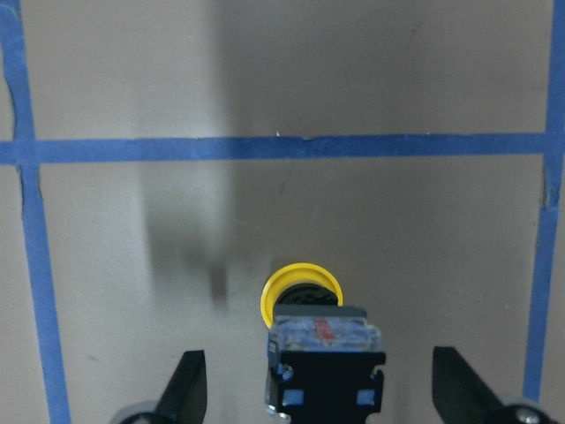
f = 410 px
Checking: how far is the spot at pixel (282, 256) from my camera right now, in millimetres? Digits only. 199
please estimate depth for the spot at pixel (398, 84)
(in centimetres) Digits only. 18.7
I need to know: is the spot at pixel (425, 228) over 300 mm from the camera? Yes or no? no
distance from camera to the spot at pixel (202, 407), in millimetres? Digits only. 139
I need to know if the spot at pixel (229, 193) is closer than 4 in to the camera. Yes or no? no
